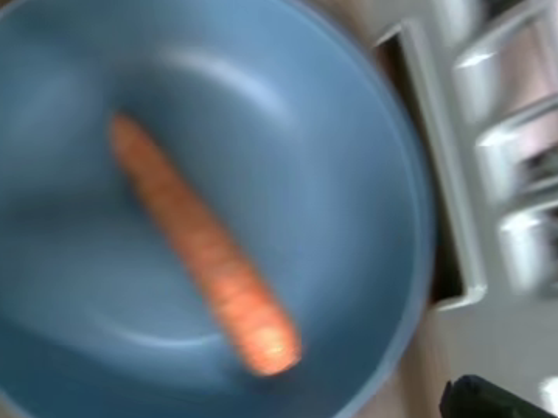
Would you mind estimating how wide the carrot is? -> 2.2 cm
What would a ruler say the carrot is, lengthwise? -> 13.2 cm
